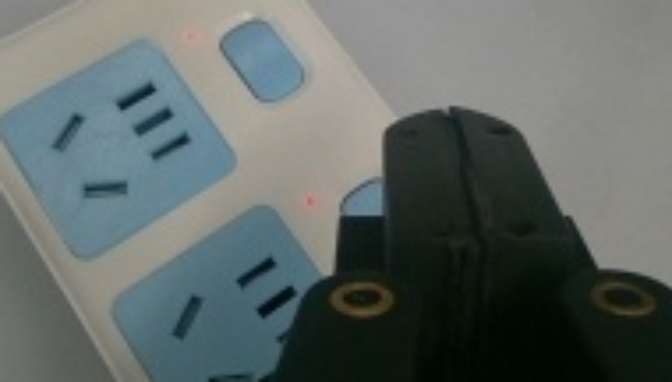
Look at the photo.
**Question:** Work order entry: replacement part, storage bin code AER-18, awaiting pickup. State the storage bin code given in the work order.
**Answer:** The storage bin code is AER-18.

**Question:** Give me the range from the camera to the spot at pixel column 19, row 90.
**Answer:** about 150 millimetres

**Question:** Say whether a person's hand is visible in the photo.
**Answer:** No, there isn't a person's hand in view.

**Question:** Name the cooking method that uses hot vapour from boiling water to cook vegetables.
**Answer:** Steaming

**Question:** Between the spot at pixel column 5, row 72 and the spot at pixel column 489, row 12, what's the distance?
**Answer:** about 116 millimetres

**Question:** Between the spot at pixel column 19, row 90 and the power strip seen at column 33, row 79, what's the distance?
**Answer:** about 3 millimetres

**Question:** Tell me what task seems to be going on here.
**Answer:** A dark gripper is positioned over a power strip, perhaps to press one of its switches.

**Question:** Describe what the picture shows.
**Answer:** A black gripper is held over a white panel with light blue sockets, blue switches and small glowing red lights, on a plain grey surface.

